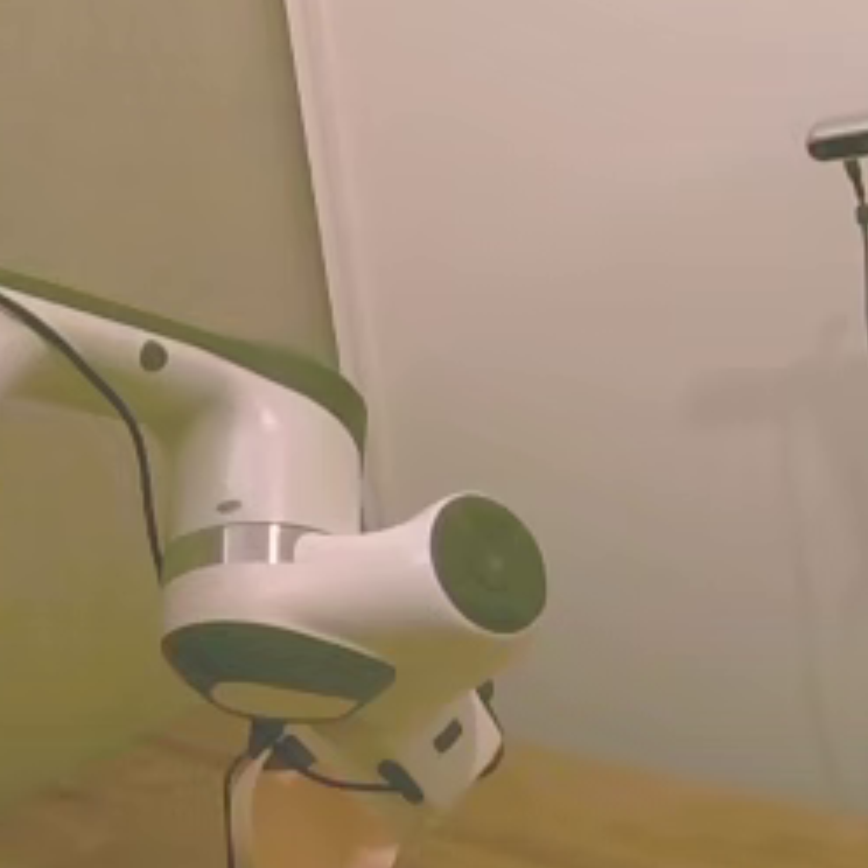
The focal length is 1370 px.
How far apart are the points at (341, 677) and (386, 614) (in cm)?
3.7
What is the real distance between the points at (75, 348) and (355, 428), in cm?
15.2
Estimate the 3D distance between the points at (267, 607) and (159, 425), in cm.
11.8
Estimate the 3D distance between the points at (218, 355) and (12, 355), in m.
0.122
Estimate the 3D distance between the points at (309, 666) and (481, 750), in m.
0.179
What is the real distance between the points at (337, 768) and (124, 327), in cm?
32.4
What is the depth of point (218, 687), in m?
0.632
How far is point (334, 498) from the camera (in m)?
0.651
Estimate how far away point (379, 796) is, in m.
0.804
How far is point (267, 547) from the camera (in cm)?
62.1
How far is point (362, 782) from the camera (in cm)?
80.8
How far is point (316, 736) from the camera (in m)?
0.812
